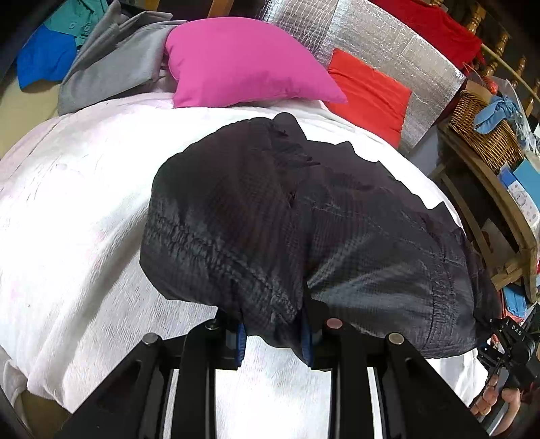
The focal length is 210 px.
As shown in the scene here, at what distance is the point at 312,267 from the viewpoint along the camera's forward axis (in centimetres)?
15.0

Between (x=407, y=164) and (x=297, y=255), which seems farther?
(x=407, y=164)

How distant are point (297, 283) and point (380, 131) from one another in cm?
86.3

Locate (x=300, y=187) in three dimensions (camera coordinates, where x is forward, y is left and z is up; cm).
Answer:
(20.2, -3.1, 4.3)

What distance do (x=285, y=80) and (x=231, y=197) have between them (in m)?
0.422

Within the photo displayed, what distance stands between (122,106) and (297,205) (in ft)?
1.389

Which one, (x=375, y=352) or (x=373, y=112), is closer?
(x=375, y=352)

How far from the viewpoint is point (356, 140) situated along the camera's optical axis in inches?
19.64

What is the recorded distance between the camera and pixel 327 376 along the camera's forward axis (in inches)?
6.30

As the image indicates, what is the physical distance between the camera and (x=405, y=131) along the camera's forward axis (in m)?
0.836

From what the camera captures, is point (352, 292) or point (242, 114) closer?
point (352, 292)

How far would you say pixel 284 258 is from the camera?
0.106m

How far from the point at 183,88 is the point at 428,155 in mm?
1207

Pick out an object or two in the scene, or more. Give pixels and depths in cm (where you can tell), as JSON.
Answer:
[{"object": "silver panel", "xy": [381, 37]}, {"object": "wicker basket", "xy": [483, 132]}, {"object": "magenta pillow", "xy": [243, 64], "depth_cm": 33.6}, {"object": "large black ripstop garment", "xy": [287, 223]}, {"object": "white bedspread", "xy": [68, 209]}, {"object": "red cushion", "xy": [368, 91], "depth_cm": 67.1}]

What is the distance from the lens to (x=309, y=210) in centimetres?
18.2

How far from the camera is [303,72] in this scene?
0.397 m

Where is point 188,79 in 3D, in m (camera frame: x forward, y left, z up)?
(0.337, 0.178, 0.332)

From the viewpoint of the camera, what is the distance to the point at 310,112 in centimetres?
50.5
